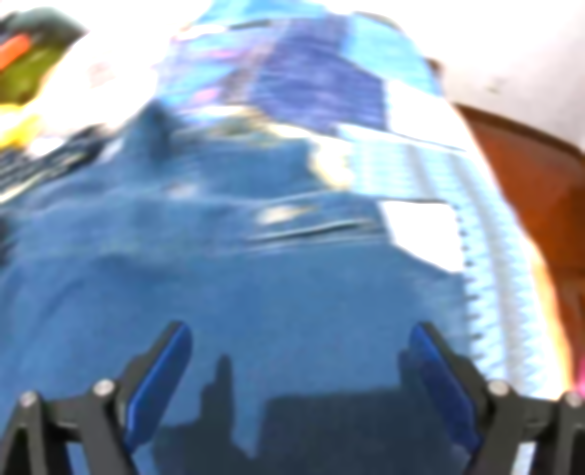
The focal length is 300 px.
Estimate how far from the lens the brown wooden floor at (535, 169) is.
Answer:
Close to 112.6 centimeters.
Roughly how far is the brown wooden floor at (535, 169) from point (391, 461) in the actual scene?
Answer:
My estimate is 162.7 centimeters.
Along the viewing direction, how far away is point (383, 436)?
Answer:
Looks like 13.8 centimeters.
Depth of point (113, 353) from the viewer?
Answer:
It's roughly 16.0 centimeters from the lens.
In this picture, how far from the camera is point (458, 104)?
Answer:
Approximately 127.8 centimeters.
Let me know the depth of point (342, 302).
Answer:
That's 19.8 centimeters.
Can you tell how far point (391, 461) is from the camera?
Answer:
The depth is 12.8 centimeters.
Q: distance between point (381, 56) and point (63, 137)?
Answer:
Around 58.5 centimeters.
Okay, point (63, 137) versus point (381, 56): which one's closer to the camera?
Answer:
Pretty sure it's point (63, 137).
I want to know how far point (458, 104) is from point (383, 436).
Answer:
About 162.1 centimeters apart.
